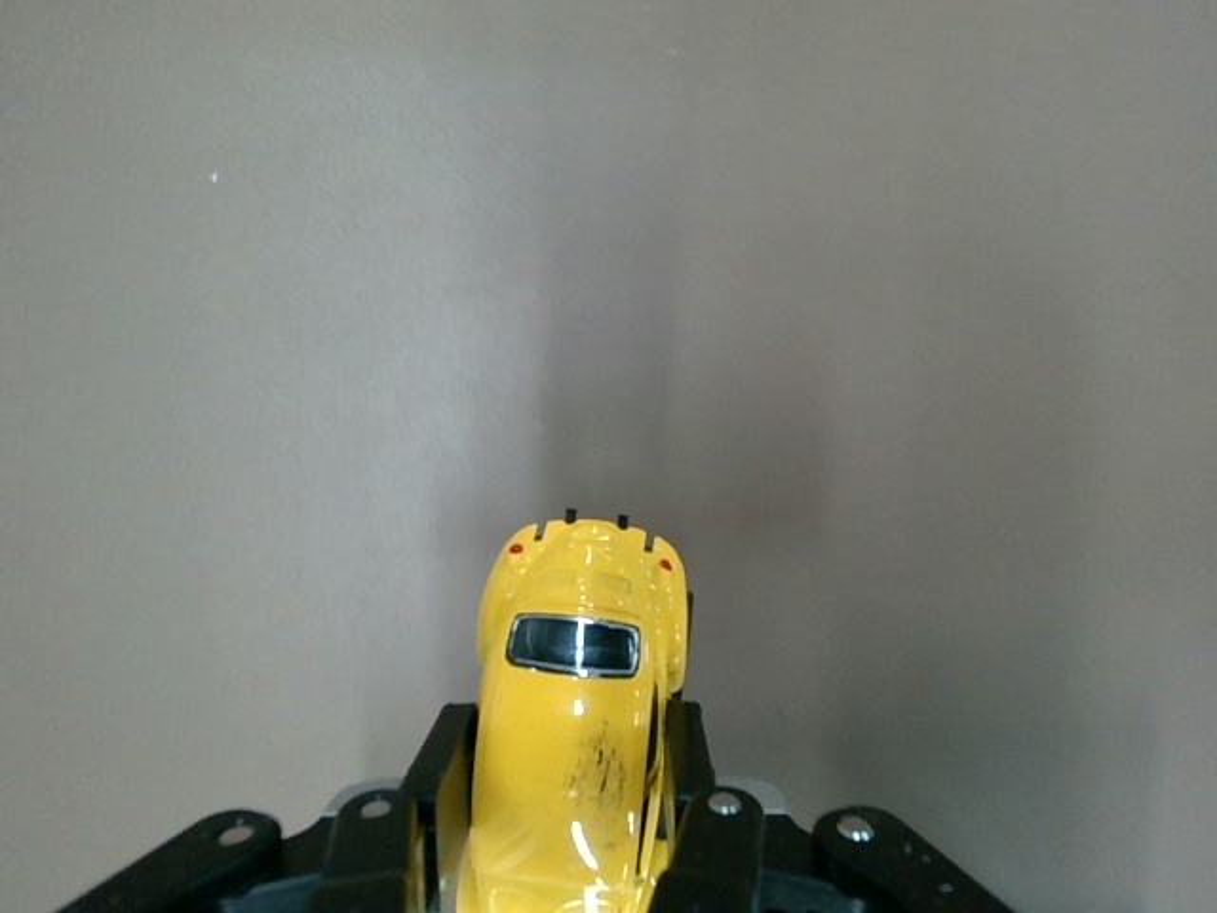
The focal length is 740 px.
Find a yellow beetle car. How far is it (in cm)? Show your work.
Location: (584, 603)
Opposite edges: (479, 710), (663, 724)
Span in pixels = √((663 − 479)² + (724 − 710)²) = 185 px
Physical span ≈ 3.6 cm
Distance = focal length × physical span / span in pixels = 740 × 3.6 / 185 = 14.4 cm
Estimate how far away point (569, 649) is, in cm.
14.1
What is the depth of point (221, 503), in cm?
25.9
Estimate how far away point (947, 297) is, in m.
0.28
